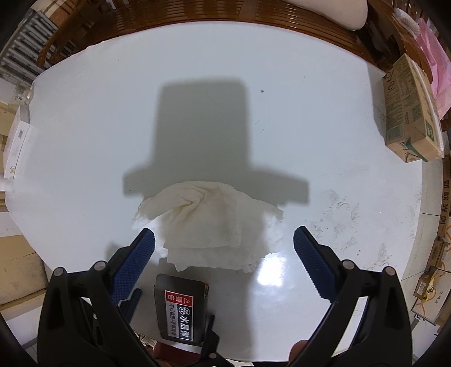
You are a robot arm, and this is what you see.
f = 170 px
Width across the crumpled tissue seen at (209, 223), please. 7.3 cm
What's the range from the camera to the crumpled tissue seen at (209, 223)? 13.2 cm
